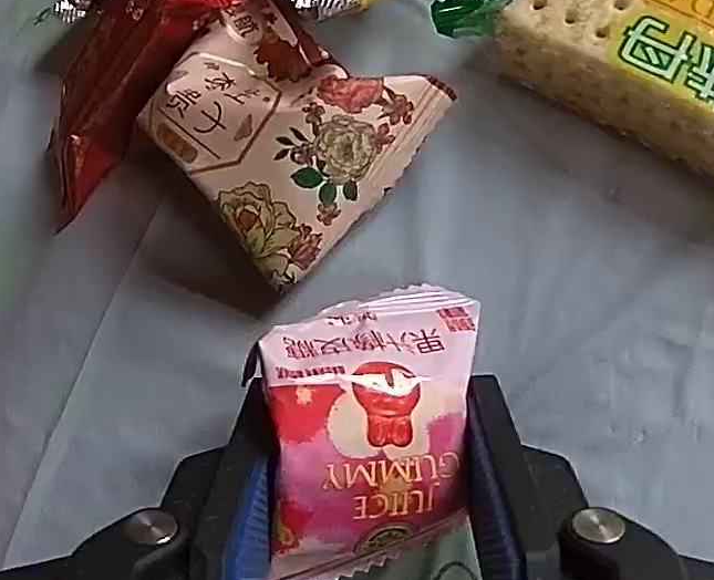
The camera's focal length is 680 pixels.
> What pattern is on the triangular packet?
Flowers and leaves
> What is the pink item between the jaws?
A juice gummy packet
> I'm wondering how far the cracker pack at (690, 73) is from the pink gummy pouch at (370, 444). A rough figure will do.
9 cm.
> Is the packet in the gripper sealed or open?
Sealed
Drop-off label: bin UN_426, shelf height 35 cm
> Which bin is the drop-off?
The drop-off is bin UN_426.
> What's the distance to point (520, 57) from the camera position? A rough figure will do.
14 cm.
> Between point (444, 146) and the pink gummy pouch at (370, 444), which is further from where the shot was taken?
Point (444, 146).
> What depth does the camera see the cracker pack at (690, 73) at? A rough figure will do.
12 cm.
